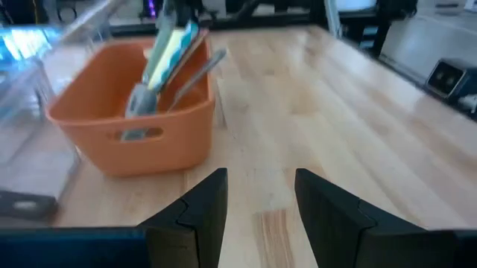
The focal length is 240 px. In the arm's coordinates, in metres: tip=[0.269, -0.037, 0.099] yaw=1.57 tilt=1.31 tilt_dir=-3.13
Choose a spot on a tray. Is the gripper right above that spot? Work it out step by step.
Tray: pixel (135, 120)
Where the gripper would land: below the image
Gap right in the image ≈ -0.095 m
Gap up in the image ≈ 0.085 m
Image right, in the arm's axes = (cos(yaw), sin(yaw)) = (cos(1.57), sin(1.57)) = (0.001, 1.000)
Image up, in the arm's axes = (-sin(yaw), cos(yaw)) = (-1.000, 0.001)
Move = gap right · image right + gap up · image up = -0.095 · (0.001, 1.000) + 0.085 · (-1.000, 0.001) = (-0.085, -0.095) m
Target = tip + move = (0.269, -0.037) + (-0.085, -0.095) = (0.184, -0.132) m
Distance to move = √((-0.085)² + (-0.095)²) = 0.127 m
Lined up (within 0.02 m)? 0.127 ≥ 0.02, so no
